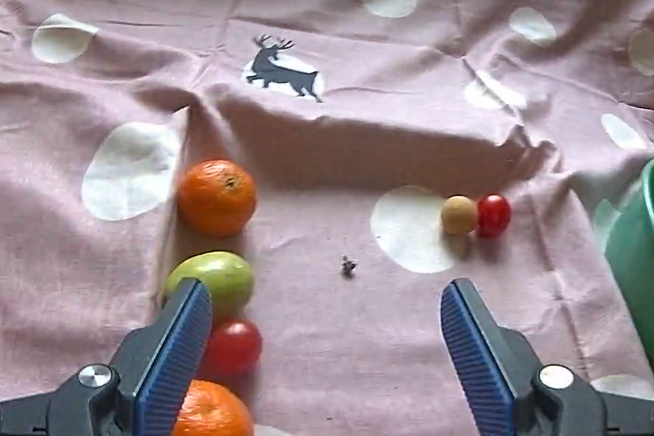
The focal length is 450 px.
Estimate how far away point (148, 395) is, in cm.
7.1
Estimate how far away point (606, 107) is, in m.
0.48
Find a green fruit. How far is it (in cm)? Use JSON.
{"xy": [221, 271], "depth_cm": 20.2}
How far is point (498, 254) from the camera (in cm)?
28.7
